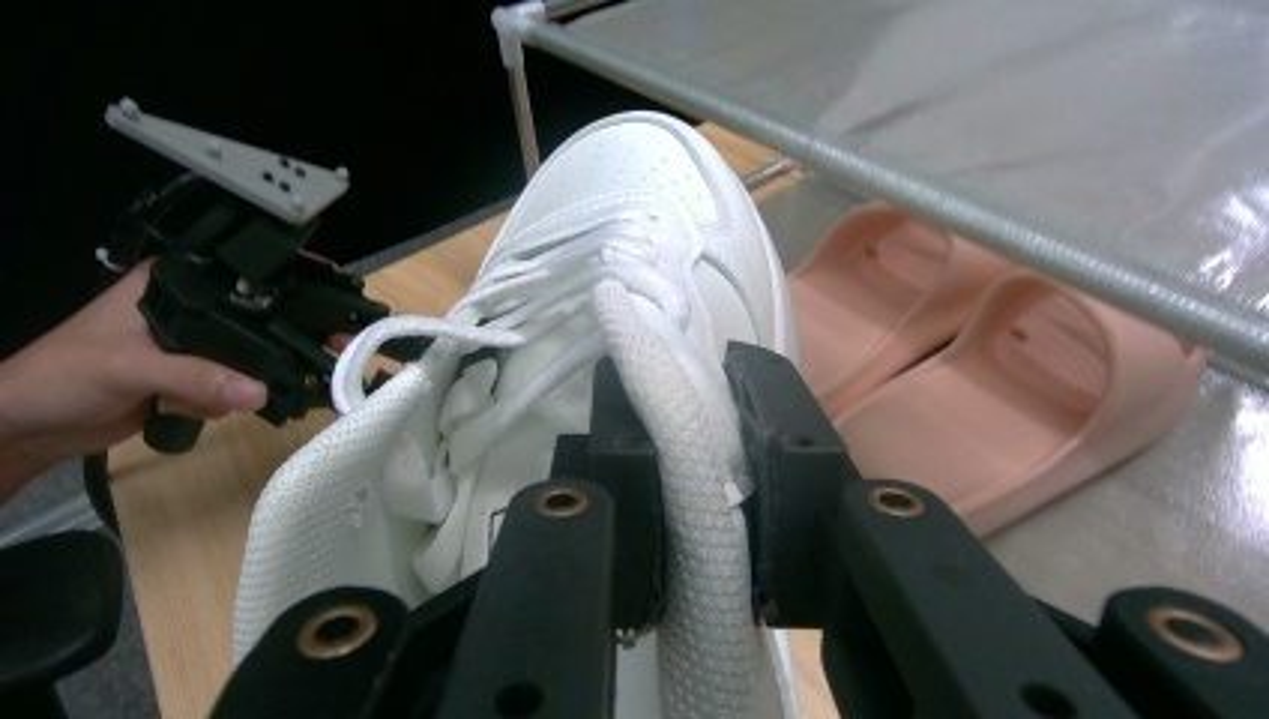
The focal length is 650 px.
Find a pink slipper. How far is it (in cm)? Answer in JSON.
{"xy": [1060, 381], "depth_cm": 36.0}
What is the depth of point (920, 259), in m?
0.438
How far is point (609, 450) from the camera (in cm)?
7.9
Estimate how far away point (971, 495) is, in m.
0.302
